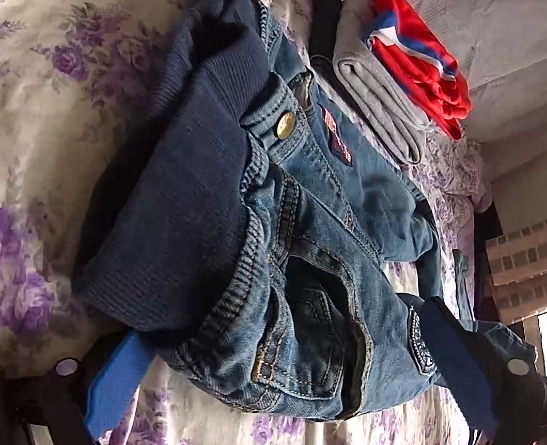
For this image, determine the depth of the spot at (366,90). Give it in mm. No need to be exact.
Roughly 364 mm.
Give the 3D distance separating the spot at (451,10) and the spot at (366,90). Give it in mm. No need to be exact.
Roughly 535 mm.
Camera-to-spot at (451,10) range, in mm? No need to be exact.
Roughly 574 mm.
How much distance separates the camera from the spot at (495,55), in mm? No need to be exact.
Roughly 621 mm.
What's the depth to the spot at (539,202), in mm? No need to be exact.
Roughly 849 mm.
